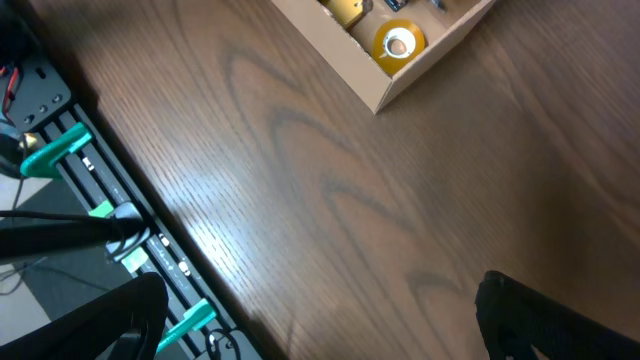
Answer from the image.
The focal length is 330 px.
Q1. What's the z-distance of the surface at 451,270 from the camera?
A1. 13.8 inches.

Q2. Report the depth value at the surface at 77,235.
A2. 10.3 inches.

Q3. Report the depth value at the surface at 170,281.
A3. 13.3 inches.

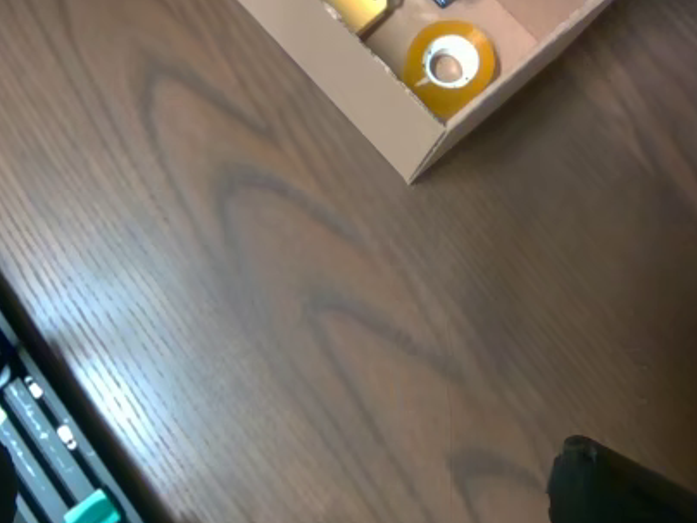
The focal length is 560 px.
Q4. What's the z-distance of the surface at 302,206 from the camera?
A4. 14.5 inches.

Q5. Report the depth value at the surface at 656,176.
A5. 15.4 inches.

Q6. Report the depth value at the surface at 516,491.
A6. 14.1 inches.

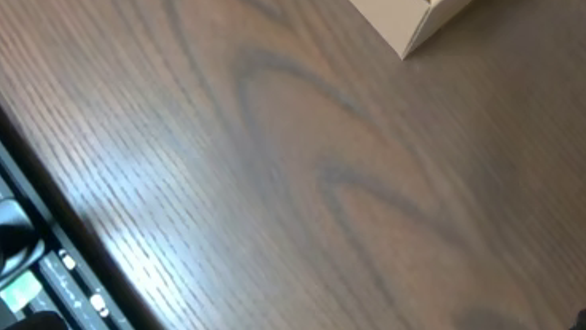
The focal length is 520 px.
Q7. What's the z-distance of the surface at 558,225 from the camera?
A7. 13.7 inches.

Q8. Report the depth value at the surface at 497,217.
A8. 13.8 inches.

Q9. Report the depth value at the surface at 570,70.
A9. 14.0 inches.

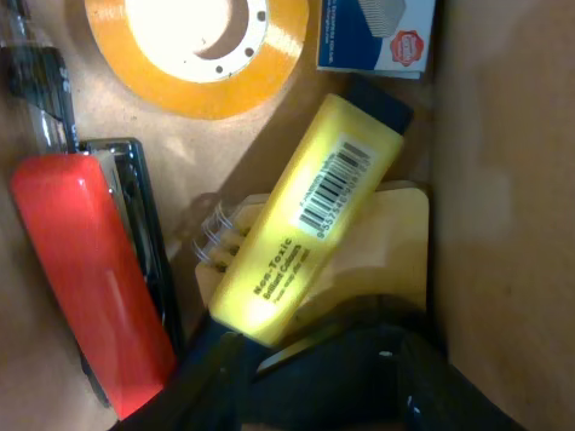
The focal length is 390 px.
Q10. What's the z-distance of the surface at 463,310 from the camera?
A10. 4.3 inches.

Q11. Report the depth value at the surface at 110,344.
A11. 4.9 inches.

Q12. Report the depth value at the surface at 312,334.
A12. 5.3 inches.

